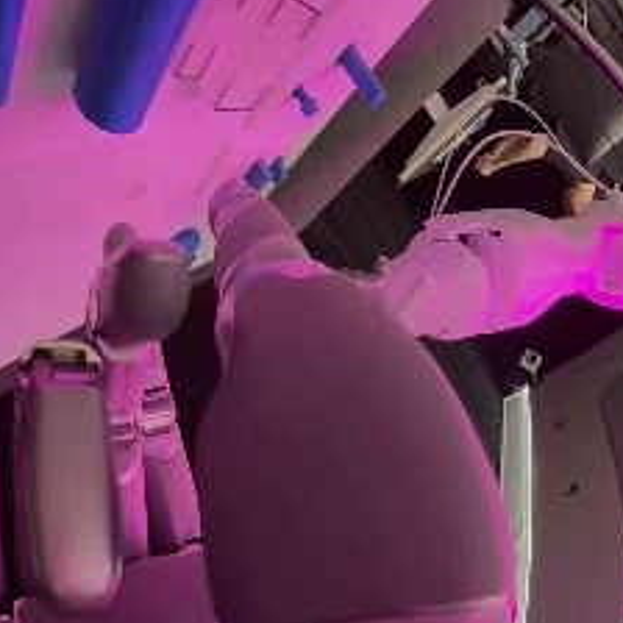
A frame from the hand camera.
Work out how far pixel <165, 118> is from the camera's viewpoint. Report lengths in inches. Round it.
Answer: ~8 inches
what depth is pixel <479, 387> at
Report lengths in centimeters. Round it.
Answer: ~250 centimeters
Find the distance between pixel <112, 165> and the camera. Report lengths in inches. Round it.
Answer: ~8 inches
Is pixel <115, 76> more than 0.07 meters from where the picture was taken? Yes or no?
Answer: yes
